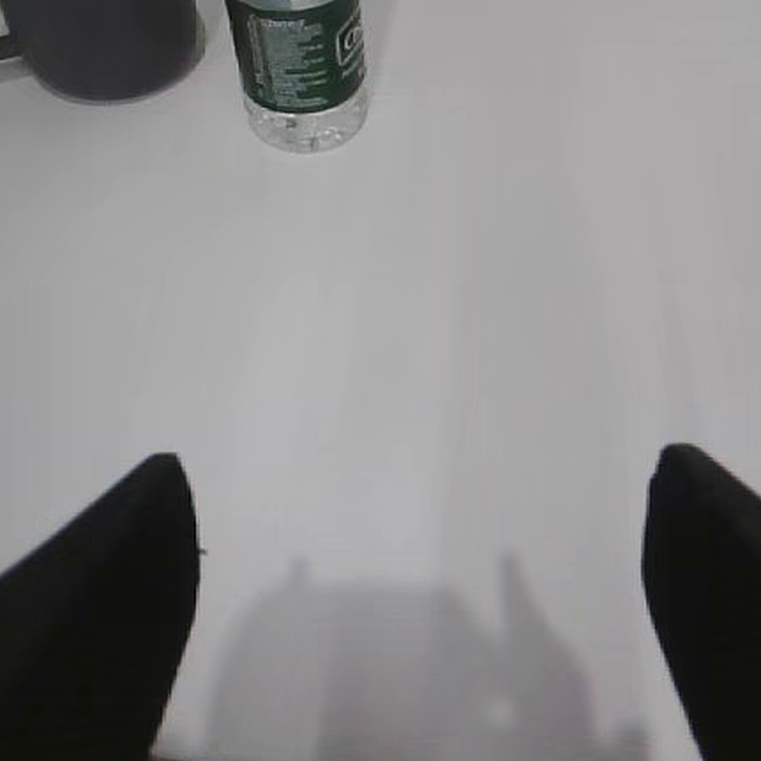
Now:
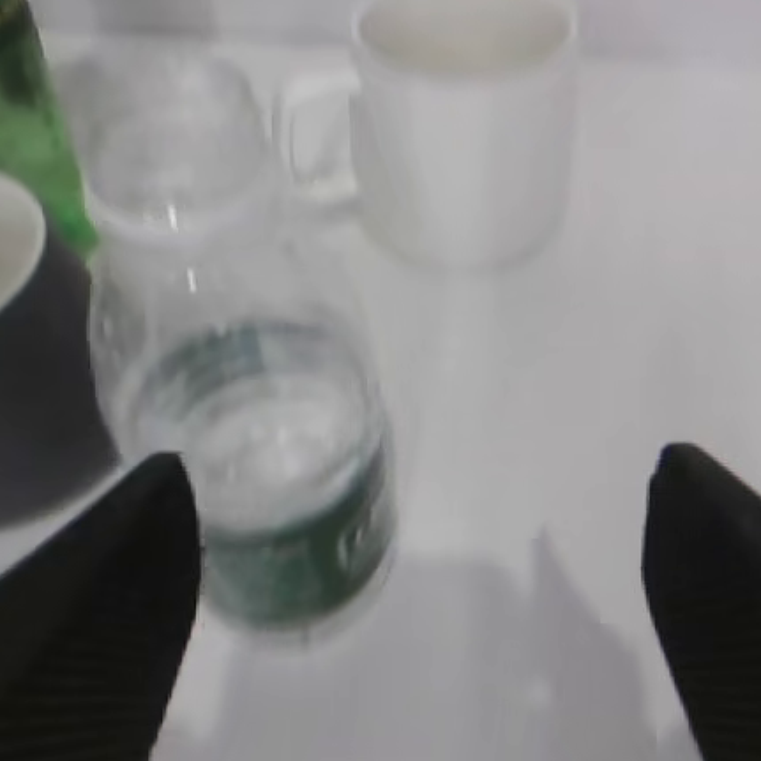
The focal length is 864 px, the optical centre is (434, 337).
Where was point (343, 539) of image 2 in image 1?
[339, 34]
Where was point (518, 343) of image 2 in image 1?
[440, 18]
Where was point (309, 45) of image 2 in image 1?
out of view
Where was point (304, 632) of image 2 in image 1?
[316, 121]
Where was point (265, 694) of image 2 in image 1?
[294, 165]
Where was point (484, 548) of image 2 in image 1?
[417, 107]
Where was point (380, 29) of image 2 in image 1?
out of view
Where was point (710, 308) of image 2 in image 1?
[560, 1]
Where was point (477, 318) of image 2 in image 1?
[415, 7]
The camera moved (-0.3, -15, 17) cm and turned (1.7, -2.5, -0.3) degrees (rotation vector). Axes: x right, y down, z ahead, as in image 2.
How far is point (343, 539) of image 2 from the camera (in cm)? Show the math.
Match in image 1: (339, 34)
Lens distortion: small
Without the rotation = (339, 34) rotated by (-1.7, 2.5, 0.3) degrees = (379, 63)
Parallax in y = 63 − 539 = -476 px
Pixels from centre = 63 − 337 = -274 px
Depth = (focal length × move down − pixels from centre × move ahead) ÷ parallax = (864 × (-15) − (-274) × 17) ÷ (-476) = (-12960 − (-4658)) ÷ (-476) = -8302 ÷ (-476) = 17.4 cm
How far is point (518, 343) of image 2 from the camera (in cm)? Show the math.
Match in image 1: (440, 18)
Lens distortion: small
Without the rotation = (440, 18) rotated by (-1.7, 2.5, 0.3) degrees = (479, 47)
Parallax in y = 47 − 343 = -296 px
Pixels from centre = 47 − 337 = -290 px
Depth = (focal length × move down − pixels from centre × move ahead) ÷ parallax = (864 × (-15) − (-290) × 17) ÷ (-296) = (-12960 − (-4930)) ÷ (-296) = -8030 ÷ (-296) = 27.1 cm
